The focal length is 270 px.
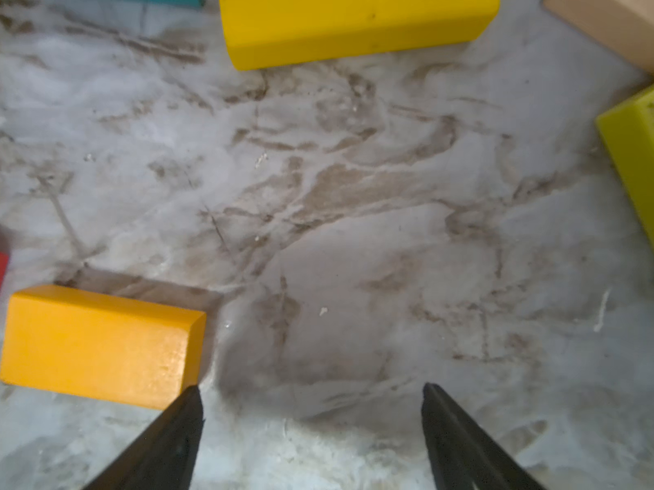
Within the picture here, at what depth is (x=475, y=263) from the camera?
0.110m

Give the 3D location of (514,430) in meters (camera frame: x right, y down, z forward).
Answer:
(0.074, 0.069, 0.114)

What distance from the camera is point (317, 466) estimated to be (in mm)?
109

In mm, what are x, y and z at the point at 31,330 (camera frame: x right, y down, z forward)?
(-97, 26, 85)

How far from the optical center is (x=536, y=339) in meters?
0.113

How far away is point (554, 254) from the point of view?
112 millimetres

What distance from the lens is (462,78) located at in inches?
4.19

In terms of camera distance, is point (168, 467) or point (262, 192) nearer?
point (168, 467)

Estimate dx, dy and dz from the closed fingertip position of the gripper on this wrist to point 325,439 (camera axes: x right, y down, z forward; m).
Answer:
(0.003, 0.021, 0.013)

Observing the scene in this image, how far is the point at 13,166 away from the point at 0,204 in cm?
1.4

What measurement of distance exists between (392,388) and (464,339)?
0.109ft

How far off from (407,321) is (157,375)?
9.0 centimetres

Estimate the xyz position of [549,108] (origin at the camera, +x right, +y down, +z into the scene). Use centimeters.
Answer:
(8.5, -4.9, 10.9)

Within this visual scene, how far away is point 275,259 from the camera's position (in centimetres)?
10.5

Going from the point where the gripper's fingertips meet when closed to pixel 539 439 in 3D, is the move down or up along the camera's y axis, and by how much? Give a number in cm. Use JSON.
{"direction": "down", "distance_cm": 2.2}

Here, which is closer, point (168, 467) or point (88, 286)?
point (168, 467)

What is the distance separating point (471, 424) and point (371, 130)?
3.66 inches

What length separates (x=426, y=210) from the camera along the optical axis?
10.8 cm

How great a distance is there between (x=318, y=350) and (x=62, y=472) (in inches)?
4.31

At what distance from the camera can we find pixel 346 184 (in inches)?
4.15

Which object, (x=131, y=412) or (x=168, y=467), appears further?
(x=131, y=412)

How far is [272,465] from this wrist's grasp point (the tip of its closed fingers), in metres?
0.038

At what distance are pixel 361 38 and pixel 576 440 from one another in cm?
16.5

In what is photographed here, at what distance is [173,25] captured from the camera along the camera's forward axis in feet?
0.324

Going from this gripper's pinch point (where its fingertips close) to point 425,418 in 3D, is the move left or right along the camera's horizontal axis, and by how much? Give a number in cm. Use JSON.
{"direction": "right", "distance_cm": 3.7}
